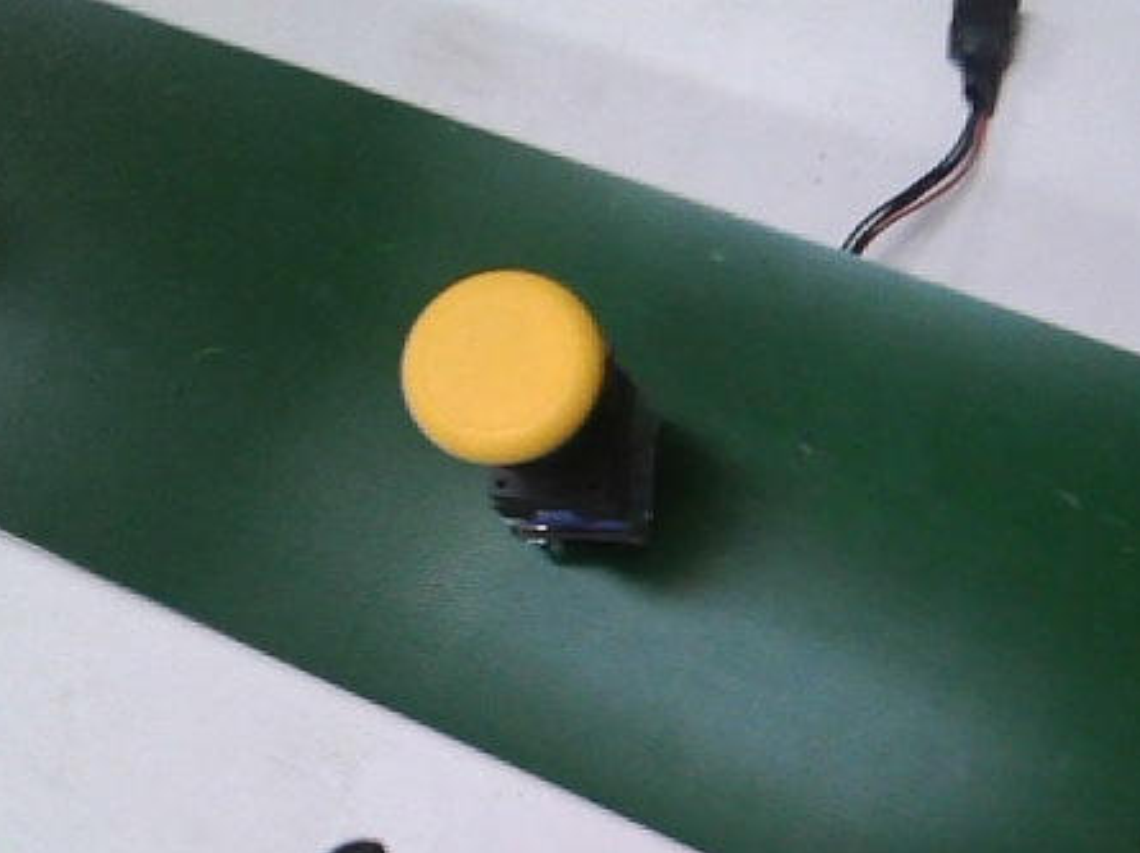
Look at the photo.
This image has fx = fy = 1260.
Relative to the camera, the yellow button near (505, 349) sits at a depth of 8.4 inches.
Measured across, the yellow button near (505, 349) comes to 1.3 inches.
